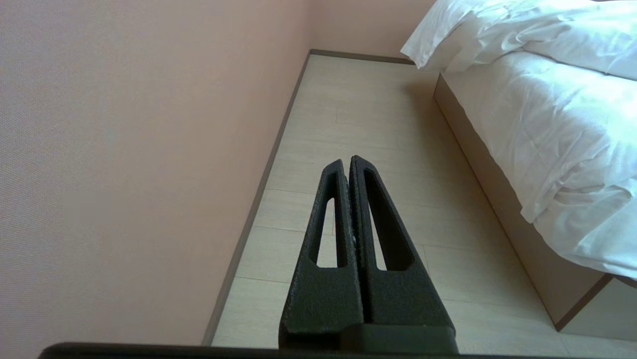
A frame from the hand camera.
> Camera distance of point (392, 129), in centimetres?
Somewhere near 163.5 cm.
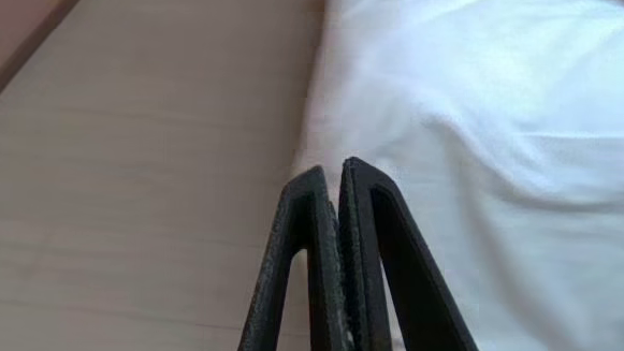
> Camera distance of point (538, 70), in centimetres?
Somewhere near 55.0 cm.
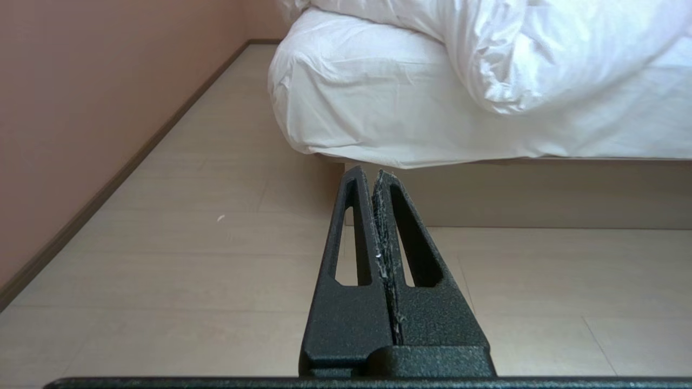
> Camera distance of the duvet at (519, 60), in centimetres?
Somewhere near 62.3 cm.
